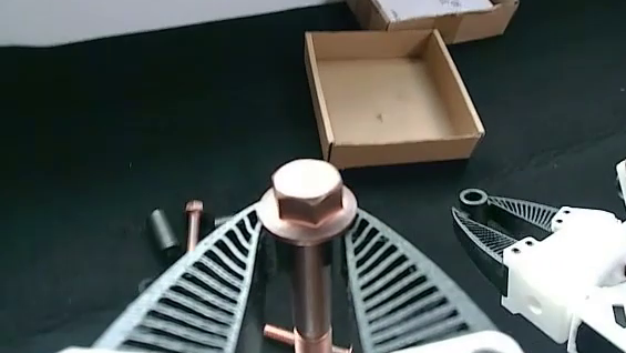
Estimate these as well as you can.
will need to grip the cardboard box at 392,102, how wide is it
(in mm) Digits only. 164
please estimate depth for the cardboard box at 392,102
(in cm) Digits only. 54.9
